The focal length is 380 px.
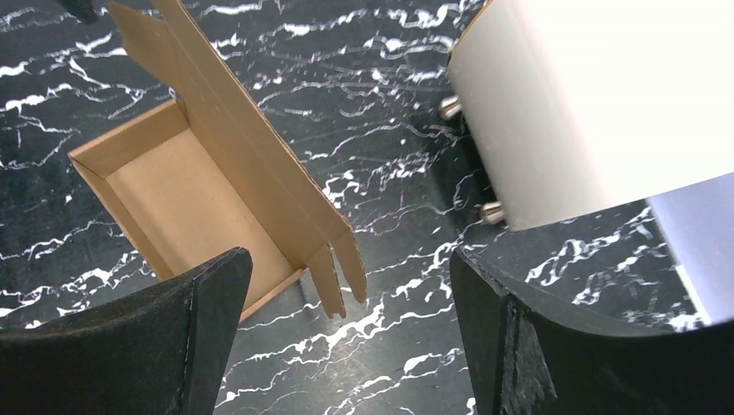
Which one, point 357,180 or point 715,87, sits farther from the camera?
point 357,180

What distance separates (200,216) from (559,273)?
15.07 inches

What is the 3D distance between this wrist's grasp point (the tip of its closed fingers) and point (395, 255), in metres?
0.234

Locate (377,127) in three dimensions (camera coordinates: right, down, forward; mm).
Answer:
(11, -91, 408)

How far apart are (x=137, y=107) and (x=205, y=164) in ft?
0.277

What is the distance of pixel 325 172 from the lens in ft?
1.252

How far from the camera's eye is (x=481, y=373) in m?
0.110

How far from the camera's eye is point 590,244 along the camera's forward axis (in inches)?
17.30

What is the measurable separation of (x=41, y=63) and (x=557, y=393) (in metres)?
0.463

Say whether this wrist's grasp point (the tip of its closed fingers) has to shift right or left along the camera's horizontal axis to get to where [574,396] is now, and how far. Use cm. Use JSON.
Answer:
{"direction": "right", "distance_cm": 4.3}

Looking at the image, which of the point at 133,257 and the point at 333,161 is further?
the point at 333,161

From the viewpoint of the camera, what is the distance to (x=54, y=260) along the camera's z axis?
0.308 meters

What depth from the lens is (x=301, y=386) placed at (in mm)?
331

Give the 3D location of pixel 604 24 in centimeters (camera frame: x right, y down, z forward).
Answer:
(14.0, -11.0, 21.9)

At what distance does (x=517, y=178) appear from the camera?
29.6cm

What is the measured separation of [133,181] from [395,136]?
0.259m

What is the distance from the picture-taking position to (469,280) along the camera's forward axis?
123 mm

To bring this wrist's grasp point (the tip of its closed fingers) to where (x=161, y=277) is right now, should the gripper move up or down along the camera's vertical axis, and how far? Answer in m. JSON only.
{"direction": "down", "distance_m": 0.033}

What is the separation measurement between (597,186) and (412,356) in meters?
0.224

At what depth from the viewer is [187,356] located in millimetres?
95

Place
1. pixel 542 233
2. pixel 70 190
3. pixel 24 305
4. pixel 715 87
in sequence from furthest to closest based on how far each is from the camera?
pixel 542 233 → pixel 70 190 → pixel 24 305 → pixel 715 87

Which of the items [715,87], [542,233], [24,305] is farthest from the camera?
[542,233]

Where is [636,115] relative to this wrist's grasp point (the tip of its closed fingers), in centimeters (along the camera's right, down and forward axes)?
(16.3, -7.3, 6.4)

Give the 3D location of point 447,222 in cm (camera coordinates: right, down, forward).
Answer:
(8.6, 1.2, 40.1)

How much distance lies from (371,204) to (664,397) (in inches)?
13.42

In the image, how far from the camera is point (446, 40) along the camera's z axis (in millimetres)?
457

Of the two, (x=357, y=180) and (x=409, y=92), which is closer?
(x=357, y=180)
